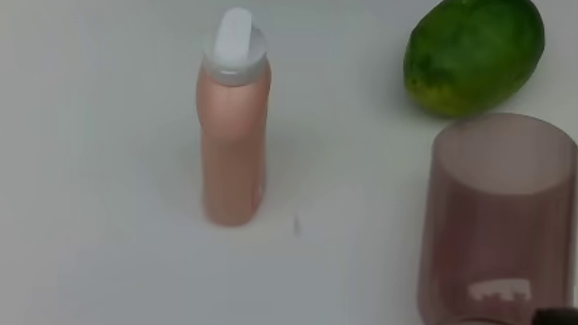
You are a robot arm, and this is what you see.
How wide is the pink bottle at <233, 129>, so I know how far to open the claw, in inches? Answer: 1.2 in.
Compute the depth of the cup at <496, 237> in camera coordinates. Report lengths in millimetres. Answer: 336 mm.
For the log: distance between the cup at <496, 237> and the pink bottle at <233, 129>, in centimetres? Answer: 11.7 cm.
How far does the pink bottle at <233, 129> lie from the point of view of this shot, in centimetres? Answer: 34.7 cm.
